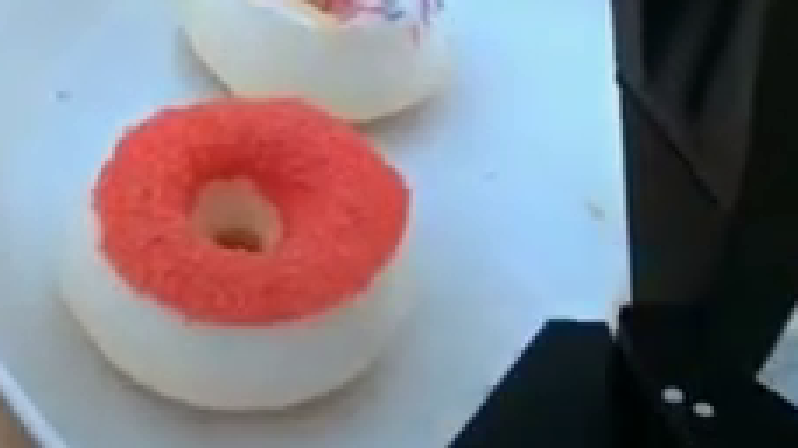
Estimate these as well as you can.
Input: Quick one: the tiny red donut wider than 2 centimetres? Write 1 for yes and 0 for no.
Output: 1
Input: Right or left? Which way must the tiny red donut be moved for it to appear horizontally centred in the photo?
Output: Right.
